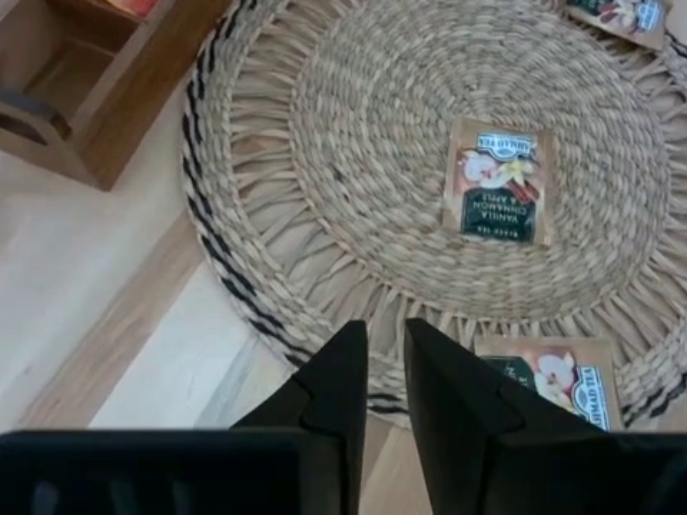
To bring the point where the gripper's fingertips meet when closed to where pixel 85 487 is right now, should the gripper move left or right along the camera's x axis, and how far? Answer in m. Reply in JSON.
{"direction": "left", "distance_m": 0.031}

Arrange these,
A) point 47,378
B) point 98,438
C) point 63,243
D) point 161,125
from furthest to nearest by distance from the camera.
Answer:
point 161,125
point 63,243
point 47,378
point 98,438

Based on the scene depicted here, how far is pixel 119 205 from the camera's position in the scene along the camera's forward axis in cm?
25.9

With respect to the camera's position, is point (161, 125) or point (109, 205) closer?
point (109, 205)

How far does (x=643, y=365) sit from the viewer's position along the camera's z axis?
0.838 feet

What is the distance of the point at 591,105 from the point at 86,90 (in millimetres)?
323

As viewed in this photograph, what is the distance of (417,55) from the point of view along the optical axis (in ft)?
1.028

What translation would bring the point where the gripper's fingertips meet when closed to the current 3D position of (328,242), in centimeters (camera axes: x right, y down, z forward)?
(-1.9, -2.9, 15.2)

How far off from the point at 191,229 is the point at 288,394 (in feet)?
0.677

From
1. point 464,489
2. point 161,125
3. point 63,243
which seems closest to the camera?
point 464,489

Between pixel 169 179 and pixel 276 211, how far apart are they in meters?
0.065

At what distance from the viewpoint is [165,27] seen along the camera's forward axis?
256 millimetres

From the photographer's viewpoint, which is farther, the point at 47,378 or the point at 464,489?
the point at 47,378

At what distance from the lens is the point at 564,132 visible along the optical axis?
0.303 meters

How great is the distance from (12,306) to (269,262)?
131mm

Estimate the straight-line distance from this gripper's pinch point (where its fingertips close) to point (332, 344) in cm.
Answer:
2.3

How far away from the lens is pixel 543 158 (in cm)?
28.5

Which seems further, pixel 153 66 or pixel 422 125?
pixel 422 125

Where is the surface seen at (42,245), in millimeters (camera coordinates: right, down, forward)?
(-161, -7, 246)

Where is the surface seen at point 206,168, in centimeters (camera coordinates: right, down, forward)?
(-7.9, -5.2, 26.8)

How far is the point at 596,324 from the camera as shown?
10.29 inches

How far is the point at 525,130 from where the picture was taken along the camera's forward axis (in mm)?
299

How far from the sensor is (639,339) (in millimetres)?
261

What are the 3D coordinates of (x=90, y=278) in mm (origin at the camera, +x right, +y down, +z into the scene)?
(-133, 11, 243)

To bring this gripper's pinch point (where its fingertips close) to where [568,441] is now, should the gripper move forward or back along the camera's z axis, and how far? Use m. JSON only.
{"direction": "back", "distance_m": 0.067}

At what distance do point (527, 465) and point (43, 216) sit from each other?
27.6cm

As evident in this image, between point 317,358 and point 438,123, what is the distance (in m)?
0.244
